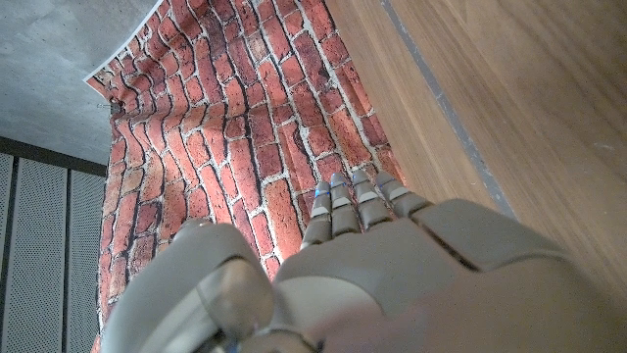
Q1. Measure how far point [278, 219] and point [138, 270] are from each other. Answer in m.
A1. 0.367

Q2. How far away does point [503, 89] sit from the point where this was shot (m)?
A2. 0.164

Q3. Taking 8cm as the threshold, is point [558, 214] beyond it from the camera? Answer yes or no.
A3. yes

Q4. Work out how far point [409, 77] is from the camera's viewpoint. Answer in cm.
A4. 30.0

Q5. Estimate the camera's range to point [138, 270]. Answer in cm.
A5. 52.4

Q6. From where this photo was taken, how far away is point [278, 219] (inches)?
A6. 18.8

